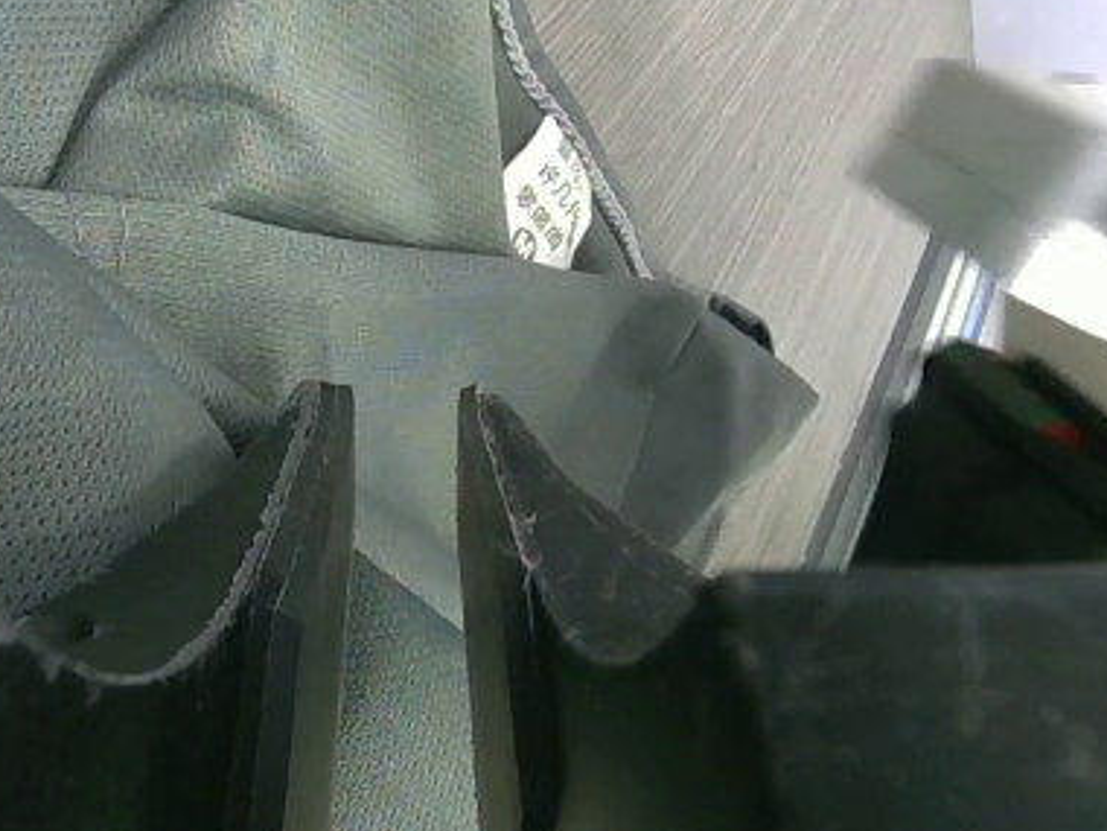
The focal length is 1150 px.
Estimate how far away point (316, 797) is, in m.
0.105
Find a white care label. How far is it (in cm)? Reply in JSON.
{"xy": [549, 182], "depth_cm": 22.1}
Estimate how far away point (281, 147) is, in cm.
15.9
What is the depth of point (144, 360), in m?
0.130
